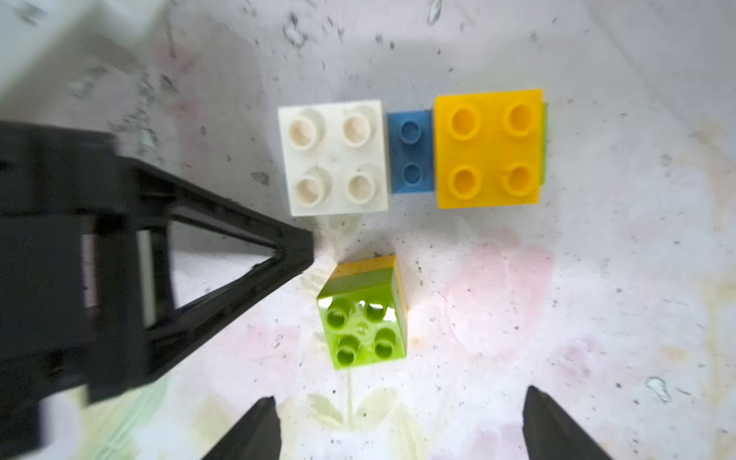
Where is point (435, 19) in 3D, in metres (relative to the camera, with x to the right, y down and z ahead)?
(0.031, -0.087, 0.142)

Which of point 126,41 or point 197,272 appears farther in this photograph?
point 197,272

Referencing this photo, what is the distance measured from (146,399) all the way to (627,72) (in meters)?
0.303

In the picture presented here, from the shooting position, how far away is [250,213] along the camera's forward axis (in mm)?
142

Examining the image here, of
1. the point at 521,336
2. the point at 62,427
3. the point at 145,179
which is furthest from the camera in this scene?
the point at 62,427

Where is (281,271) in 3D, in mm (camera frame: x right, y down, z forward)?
(-38, 18, 153)

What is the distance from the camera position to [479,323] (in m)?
0.168

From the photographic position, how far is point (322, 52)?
15.2cm

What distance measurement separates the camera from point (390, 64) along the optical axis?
0.148 metres

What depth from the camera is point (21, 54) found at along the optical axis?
9.9 cm

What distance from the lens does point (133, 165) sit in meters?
0.108

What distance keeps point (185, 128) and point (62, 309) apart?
11.5 cm

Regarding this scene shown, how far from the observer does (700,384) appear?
15.8 centimetres

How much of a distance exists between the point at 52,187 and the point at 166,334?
5.1 centimetres

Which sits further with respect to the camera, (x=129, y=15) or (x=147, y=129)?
(x=147, y=129)

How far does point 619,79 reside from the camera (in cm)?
13.5

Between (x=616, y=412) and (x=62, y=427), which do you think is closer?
(x=616, y=412)

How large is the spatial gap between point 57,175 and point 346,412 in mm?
167

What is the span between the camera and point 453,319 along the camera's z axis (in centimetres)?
17.0

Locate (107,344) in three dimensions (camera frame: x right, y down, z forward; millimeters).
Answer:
(-73, 30, 101)

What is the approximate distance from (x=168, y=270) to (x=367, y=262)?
81 millimetres

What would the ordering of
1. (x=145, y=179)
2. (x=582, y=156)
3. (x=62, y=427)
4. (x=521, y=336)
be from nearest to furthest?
(x=145, y=179)
(x=582, y=156)
(x=521, y=336)
(x=62, y=427)

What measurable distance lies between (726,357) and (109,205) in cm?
27.0
